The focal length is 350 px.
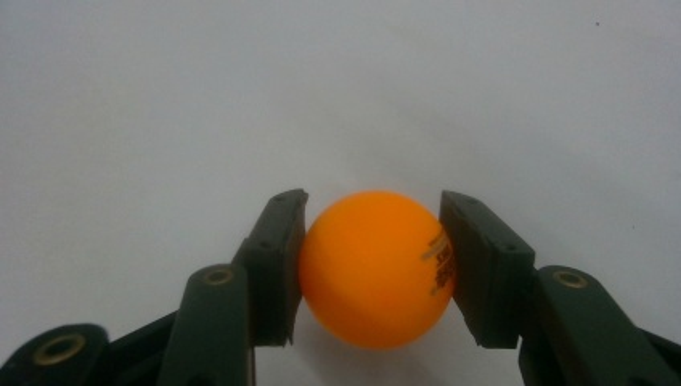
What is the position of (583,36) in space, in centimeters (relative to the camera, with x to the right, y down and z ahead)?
(13.0, -8.4, 18.5)

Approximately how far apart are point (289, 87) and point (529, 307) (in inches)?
5.58

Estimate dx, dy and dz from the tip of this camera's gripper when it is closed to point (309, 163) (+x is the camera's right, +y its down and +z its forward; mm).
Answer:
(-22, -19, 41)

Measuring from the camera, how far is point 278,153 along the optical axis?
0.16 metres

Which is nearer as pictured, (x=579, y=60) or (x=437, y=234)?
(x=437, y=234)

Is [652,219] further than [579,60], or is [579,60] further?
[579,60]

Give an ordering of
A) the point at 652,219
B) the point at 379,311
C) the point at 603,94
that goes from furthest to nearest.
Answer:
the point at 603,94 > the point at 652,219 > the point at 379,311

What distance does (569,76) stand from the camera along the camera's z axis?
17.3 cm

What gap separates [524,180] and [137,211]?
0.539 ft

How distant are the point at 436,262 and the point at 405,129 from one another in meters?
0.09

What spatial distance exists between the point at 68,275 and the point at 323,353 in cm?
10.4

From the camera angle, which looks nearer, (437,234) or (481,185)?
(437,234)

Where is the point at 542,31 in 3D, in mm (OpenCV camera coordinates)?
(109, -87, 187)

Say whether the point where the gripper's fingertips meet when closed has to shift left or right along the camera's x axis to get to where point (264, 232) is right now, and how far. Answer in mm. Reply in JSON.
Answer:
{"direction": "left", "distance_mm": 26}

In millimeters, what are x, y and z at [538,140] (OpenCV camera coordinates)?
(90, -23, 157)

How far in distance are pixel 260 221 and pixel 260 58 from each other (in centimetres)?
12.5

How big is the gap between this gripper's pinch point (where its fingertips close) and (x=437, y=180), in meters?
0.05

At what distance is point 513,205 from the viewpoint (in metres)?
0.14

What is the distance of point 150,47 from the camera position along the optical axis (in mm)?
185

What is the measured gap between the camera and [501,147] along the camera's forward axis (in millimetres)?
156

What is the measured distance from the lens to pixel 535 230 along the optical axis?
5.49 inches

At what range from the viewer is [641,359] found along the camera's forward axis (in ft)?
0.16

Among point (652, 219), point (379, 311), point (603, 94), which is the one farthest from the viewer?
point (603, 94)

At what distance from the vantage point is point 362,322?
0.07 meters

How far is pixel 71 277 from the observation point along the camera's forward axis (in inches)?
5.30

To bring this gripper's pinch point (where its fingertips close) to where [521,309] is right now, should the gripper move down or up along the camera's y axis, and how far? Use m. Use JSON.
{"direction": "down", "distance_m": 0.017}
